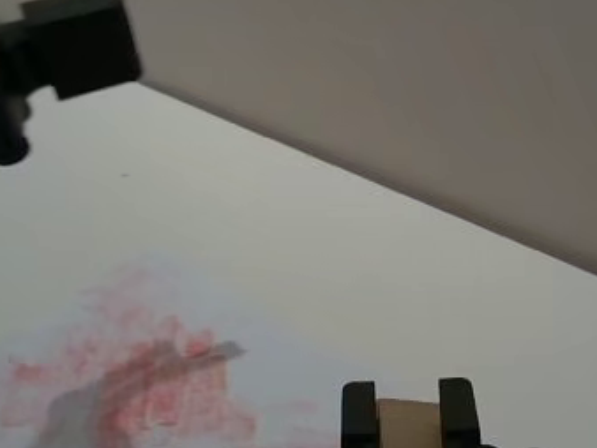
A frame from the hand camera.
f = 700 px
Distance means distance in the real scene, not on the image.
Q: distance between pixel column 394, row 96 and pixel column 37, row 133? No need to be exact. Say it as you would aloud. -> twenty-five centimetres
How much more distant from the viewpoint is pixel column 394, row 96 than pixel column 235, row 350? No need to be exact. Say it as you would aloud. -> six centimetres
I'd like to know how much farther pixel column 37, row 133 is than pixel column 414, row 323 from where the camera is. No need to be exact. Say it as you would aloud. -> sixteen centimetres
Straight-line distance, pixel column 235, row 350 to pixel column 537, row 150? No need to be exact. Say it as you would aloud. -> nineteen centimetres
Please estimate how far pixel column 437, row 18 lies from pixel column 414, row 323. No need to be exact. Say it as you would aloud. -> sixteen centimetres
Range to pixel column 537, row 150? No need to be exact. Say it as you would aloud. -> thirty-six centimetres
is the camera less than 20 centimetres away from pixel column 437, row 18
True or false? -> false
